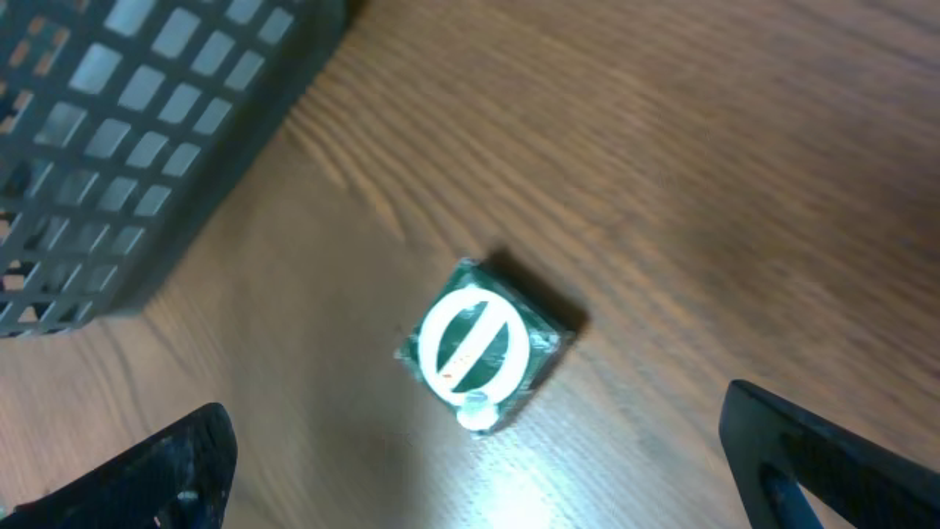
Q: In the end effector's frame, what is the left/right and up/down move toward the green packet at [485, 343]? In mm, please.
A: Go 8 mm to the right and 54 mm down.
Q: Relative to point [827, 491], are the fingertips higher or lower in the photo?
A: The fingertips are higher in the photo.
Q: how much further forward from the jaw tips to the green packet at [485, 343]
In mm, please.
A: Something like 113 mm.
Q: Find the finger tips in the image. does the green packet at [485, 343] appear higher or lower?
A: The green packet at [485, 343] is higher in the image.
